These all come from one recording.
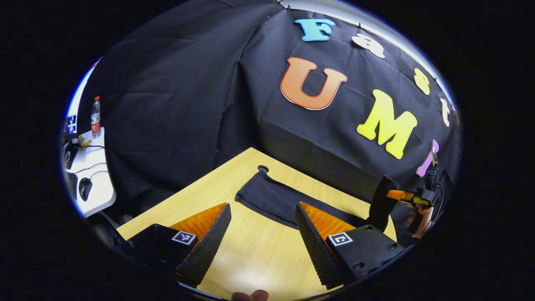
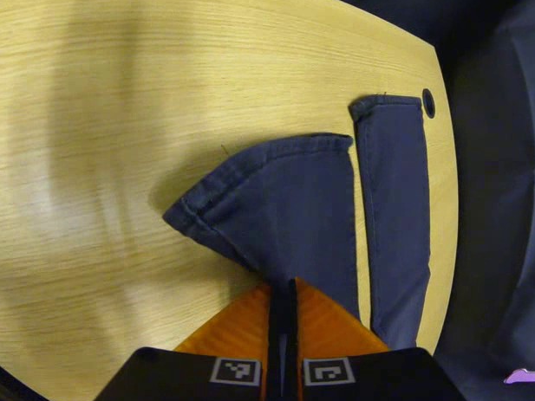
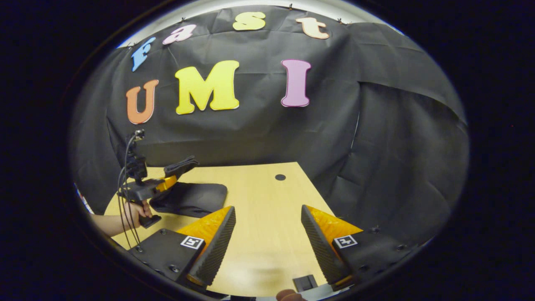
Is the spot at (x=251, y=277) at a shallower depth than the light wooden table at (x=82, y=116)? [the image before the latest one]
no
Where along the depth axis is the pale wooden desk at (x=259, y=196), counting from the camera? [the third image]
52.7 centimetres
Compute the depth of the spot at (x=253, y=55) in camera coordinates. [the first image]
53.4 centimetres
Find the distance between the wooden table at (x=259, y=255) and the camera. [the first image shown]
23.1 centimetres
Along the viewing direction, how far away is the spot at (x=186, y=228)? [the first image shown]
7.9 centimetres
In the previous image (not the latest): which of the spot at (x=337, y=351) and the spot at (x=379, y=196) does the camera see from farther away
the spot at (x=379, y=196)
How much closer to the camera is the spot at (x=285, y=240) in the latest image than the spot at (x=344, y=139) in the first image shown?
24.5 centimetres
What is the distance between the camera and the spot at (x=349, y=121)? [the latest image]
74.4 centimetres
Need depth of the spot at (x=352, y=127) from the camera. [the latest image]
75.9 centimetres
